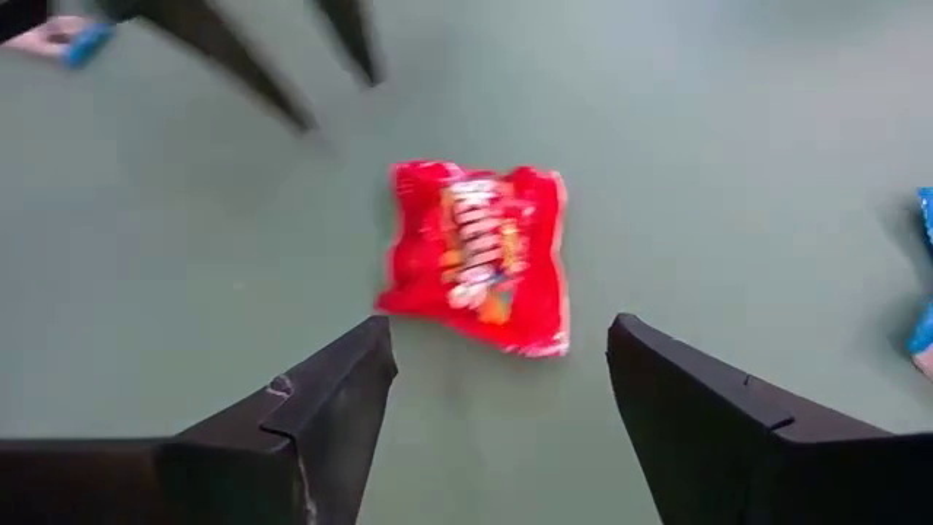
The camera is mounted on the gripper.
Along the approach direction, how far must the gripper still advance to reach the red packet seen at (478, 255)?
Approximately 6.2 centimeters.
